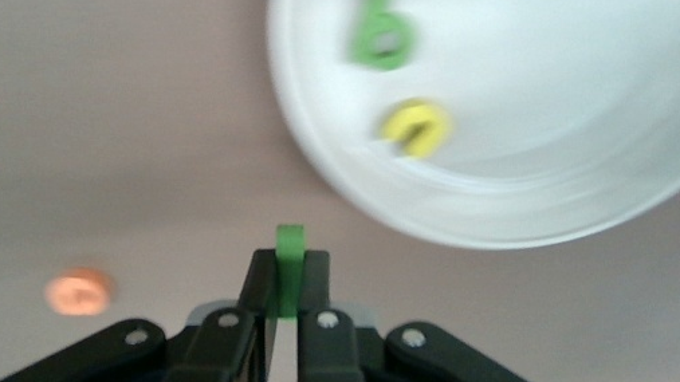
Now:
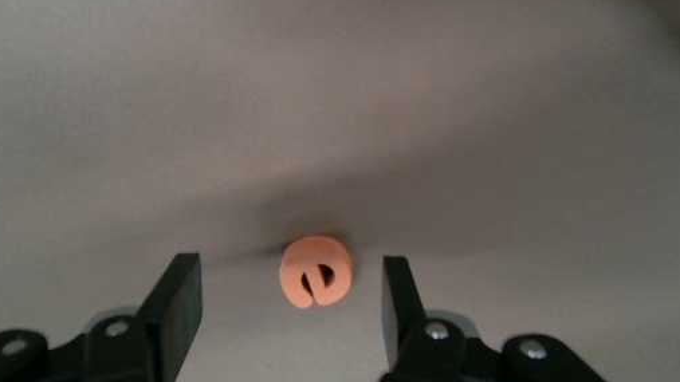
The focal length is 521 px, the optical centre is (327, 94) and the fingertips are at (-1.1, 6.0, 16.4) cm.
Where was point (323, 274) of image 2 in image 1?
[78, 296]
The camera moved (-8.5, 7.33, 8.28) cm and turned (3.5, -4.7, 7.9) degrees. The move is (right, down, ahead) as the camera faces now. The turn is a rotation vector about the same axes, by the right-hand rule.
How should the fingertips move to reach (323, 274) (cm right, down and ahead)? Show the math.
In image 1: (78, 296)
Lens distortion: small
Corrected for the turn = (78, 296) rotated by (-3.5, 4.7, -7.9) degrees = (154, 356)
Parallax in x = 154 - 323 = -169 px
Pixels from centre = 154 - 327 = -173 px
Depth = (focal length × move right - pixels from centre × move ahead) / parallax = (521 × (-8.5) - (-173) × 8.28) / (-169) = (-4428.5 - (-1432.44)) / (-169) = -2996.06 / (-169) = 17.7 cm
Right of the camera = (x - centre x) × depth / focal length = (323 - 327) × 17.7 / 521 = -0.1 cm
Down from the camera = (y - centre y) × depth / focal length = (274 - 94) × 17.7 / 521 = 6.1 cm
Offset = (right, down, depth) - fingertips = (-0.1, 6.1, 17.7) - (-1.1, 6.0, 16.4) = (1.0, 0.1, 1.3) cm
Would closing now pinch that exact spot? maybe
